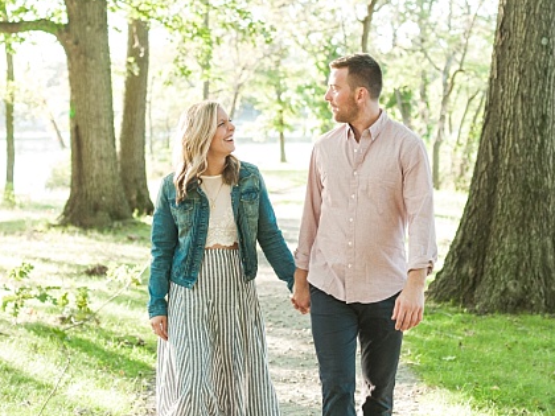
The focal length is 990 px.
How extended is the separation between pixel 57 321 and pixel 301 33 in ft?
82.7

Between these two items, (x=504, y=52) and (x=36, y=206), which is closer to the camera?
(x=504, y=52)

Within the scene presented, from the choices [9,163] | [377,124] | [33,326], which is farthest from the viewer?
[9,163]

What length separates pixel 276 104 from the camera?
36324 millimetres

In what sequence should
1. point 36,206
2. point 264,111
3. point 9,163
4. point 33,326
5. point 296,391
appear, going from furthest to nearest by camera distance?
point 264,111, point 9,163, point 36,206, point 33,326, point 296,391

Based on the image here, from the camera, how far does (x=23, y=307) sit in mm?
8805

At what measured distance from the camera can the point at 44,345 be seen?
306 inches

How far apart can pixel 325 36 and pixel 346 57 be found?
28.7m

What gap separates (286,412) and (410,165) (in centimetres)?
259

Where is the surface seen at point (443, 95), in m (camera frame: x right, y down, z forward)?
(5.78, -3.92, 34.56)

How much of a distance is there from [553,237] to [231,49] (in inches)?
1150

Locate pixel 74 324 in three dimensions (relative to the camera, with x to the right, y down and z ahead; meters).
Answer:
(-1.76, 1.01, 8.63)

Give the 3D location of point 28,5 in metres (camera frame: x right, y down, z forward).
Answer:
(-4.10, -3.33, 16.23)

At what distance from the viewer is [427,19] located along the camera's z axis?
33.9m

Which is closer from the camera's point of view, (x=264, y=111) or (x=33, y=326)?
(x=33, y=326)

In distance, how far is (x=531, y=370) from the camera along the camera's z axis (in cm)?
733

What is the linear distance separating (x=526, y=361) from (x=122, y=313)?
3.76m

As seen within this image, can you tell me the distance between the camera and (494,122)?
9311 millimetres

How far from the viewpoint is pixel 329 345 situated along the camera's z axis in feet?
15.0

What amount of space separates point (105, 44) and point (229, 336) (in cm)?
1187

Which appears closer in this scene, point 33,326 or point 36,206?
point 33,326

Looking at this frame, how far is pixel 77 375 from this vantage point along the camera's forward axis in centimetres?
697

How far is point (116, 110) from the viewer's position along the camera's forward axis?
34560 millimetres
